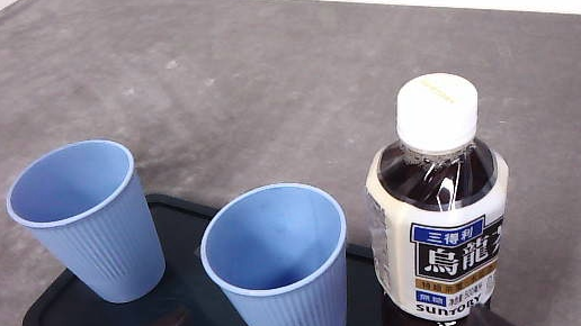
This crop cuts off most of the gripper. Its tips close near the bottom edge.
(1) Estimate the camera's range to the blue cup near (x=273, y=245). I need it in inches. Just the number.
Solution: 13.4
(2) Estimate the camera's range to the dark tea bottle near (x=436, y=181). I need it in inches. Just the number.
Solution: 8.0
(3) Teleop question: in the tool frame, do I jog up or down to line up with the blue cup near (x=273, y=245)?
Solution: down
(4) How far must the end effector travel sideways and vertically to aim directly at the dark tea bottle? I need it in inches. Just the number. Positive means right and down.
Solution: +1.7, -0.3
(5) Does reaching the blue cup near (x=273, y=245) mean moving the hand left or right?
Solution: left
